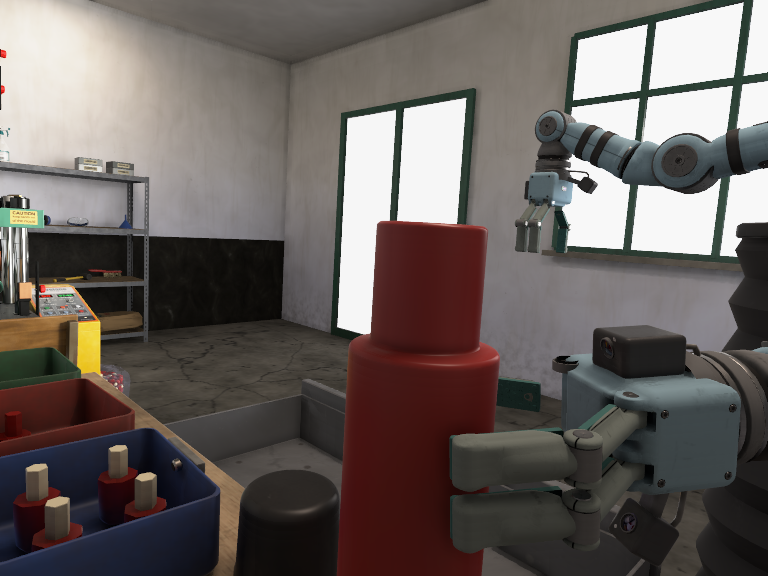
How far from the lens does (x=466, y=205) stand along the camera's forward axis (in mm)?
4242

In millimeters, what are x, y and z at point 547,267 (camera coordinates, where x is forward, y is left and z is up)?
(3770, -1201, 151)

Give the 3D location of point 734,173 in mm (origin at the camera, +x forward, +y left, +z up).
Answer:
(755, -516, 169)

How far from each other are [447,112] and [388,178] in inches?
33.63

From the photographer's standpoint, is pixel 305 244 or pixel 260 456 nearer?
pixel 260 456

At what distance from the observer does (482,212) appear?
13.640 ft

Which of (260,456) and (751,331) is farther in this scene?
(260,456)

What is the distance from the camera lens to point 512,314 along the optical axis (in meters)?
3.994

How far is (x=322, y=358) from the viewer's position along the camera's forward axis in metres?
4.519

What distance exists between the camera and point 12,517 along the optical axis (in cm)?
40.3

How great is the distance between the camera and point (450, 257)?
0.750ft

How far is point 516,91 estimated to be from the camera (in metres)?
3.899

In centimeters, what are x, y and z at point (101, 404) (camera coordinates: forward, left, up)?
(56.0, 30.8, -12.7)

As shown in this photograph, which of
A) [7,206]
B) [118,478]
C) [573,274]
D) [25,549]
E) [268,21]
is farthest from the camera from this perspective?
[268,21]

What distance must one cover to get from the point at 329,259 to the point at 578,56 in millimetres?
3099

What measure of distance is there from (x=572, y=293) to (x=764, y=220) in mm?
1185

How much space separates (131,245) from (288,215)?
1.797 metres

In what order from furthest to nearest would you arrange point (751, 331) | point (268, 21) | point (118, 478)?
point (268, 21)
point (751, 331)
point (118, 478)

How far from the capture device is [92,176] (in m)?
4.278

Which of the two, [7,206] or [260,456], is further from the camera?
[7,206]

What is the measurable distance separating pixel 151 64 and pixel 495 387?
18.513 feet

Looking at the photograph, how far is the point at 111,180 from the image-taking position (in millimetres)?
4784

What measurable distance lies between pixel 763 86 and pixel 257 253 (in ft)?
15.738
